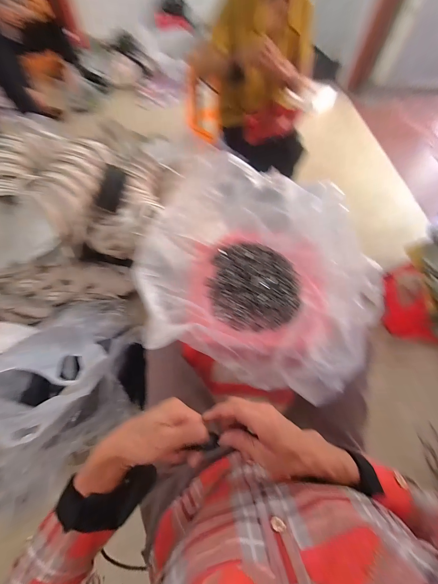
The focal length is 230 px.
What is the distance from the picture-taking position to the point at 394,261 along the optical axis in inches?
64.82

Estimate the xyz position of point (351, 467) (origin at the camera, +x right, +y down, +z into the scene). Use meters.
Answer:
(0.157, 0.209, 0.273)

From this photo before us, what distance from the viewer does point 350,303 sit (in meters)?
0.423

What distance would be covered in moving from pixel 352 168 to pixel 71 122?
7.494 ft

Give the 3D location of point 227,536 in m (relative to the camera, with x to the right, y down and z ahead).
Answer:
(0.007, 0.222, 0.208)

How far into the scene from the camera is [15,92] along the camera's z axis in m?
1.594

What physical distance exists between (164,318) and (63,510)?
0.240m

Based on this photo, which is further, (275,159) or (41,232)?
(275,159)

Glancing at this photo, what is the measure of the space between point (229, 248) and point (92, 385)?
51.0 cm

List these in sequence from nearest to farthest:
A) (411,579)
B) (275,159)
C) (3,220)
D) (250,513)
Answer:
(411,579), (250,513), (3,220), (275,159)

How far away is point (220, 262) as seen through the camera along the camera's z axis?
0.513 metres

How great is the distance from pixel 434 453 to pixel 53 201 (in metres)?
1.462

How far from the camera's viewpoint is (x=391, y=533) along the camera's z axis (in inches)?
7.56

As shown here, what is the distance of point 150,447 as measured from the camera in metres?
0.246

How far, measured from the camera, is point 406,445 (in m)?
0.846

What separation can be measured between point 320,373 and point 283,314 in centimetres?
12.8

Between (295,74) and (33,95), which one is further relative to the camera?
(33,95)

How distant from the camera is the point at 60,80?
183.1 centimetres

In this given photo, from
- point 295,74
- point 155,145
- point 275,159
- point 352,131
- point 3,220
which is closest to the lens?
point 3,220

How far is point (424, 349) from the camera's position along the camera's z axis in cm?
97.5

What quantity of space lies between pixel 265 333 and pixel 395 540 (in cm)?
28.9

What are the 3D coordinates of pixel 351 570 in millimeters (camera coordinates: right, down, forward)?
(100, 209, 173)
